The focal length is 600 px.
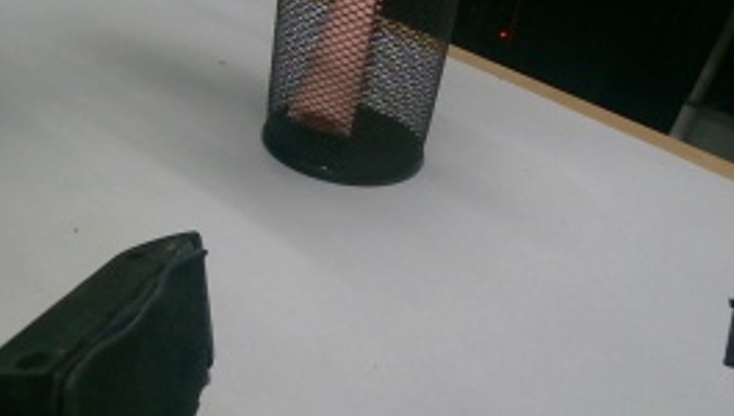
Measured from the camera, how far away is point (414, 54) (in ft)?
0.85

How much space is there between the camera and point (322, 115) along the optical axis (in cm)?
27.0

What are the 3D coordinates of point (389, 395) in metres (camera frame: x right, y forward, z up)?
(0.007, 0.180, -0.056)

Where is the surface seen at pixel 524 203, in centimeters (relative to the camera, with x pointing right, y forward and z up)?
(8.0, 29.7, 0.2)

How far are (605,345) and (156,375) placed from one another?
183 mm

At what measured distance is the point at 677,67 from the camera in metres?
1.53

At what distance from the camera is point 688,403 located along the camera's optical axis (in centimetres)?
19.5

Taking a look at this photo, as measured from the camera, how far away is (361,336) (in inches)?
7.87

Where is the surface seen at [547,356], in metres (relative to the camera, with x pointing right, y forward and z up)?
(0.063, 0.205, -0.052)

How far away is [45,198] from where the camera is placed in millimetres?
235

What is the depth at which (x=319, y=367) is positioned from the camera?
0.608 ft

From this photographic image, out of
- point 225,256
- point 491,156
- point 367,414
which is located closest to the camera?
point 367,414

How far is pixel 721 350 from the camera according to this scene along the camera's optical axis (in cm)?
22.2

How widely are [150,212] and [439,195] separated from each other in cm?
12.8

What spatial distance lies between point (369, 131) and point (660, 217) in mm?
165

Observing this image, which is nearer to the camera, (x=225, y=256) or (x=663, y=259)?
(x=225, y=256)

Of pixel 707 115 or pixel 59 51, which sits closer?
pixel 59 51

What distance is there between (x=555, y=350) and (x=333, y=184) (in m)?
0.13

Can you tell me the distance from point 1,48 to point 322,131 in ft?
0.65

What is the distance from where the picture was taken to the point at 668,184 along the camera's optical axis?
349 millimetres

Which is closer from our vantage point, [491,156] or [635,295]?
[635,295]

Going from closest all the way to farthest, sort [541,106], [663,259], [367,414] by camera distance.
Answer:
1. [367,414]
2. [663,259]
3. [541,106]

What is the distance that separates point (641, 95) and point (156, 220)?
164.5 centimetres
